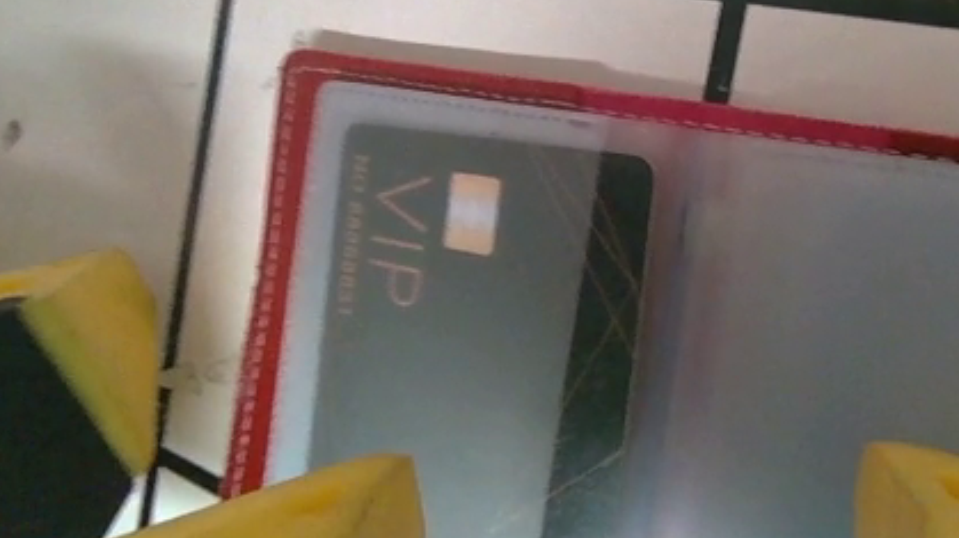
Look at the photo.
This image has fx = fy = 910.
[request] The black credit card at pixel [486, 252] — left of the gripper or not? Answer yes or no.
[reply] yes
